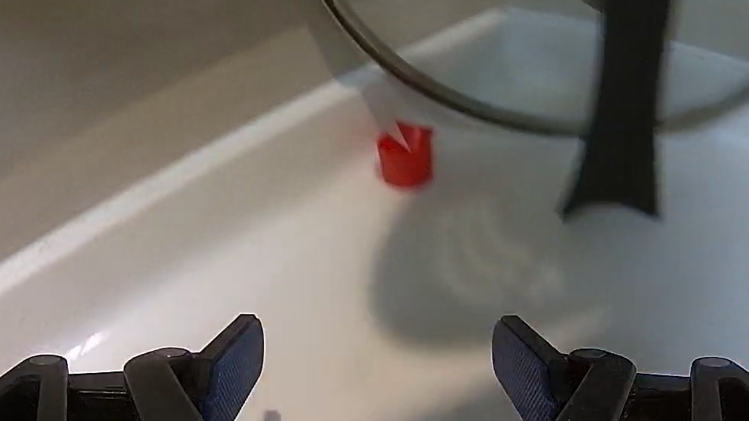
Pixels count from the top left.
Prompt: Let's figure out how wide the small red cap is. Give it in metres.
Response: It measures about 0.035 m.

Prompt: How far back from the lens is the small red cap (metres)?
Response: The camera is 0.357 m from the small red cap.

